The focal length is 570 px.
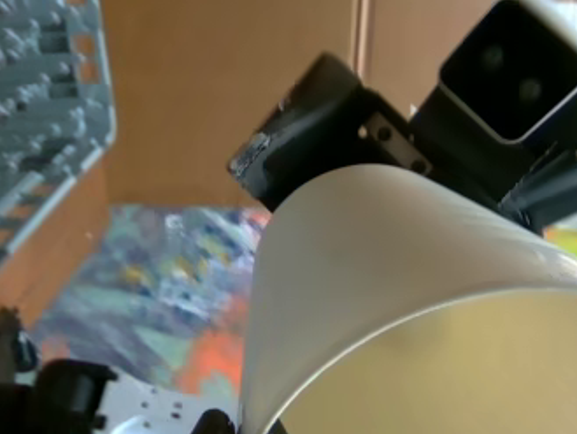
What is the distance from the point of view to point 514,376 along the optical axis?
0.467 ft

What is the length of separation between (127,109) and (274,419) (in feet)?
3.02

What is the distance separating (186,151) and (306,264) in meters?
0.88

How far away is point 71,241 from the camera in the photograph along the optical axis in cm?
82.8

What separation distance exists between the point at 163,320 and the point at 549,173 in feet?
2.95

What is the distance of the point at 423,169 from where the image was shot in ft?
0.84

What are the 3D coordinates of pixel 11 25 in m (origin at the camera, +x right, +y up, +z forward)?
(-0.307, 0.212, 0.609)

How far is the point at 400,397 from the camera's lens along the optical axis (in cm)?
15.3

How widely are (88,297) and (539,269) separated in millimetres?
1086

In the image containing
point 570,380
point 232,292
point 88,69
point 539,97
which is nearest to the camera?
point 570,380

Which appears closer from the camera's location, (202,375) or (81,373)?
(81,373)

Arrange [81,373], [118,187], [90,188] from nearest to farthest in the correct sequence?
[81,373]
[90,188]
[118,187]

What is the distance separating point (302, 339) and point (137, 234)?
0.98 m

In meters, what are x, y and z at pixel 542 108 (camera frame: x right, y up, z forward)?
(0.093, 0.040, 0.220)

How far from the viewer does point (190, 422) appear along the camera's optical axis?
0.49 metres

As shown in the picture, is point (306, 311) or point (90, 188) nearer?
point (306, 311)

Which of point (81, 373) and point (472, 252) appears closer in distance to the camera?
point (472, 252)

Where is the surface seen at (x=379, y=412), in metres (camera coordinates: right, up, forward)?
(0.024, -0.051, 0.150)

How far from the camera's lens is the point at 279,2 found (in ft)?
2.86

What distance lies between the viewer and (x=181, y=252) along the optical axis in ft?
3.39

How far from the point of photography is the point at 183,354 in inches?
43.96

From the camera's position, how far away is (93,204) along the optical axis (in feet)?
3.02

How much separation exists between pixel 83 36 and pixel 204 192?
36.2 cm
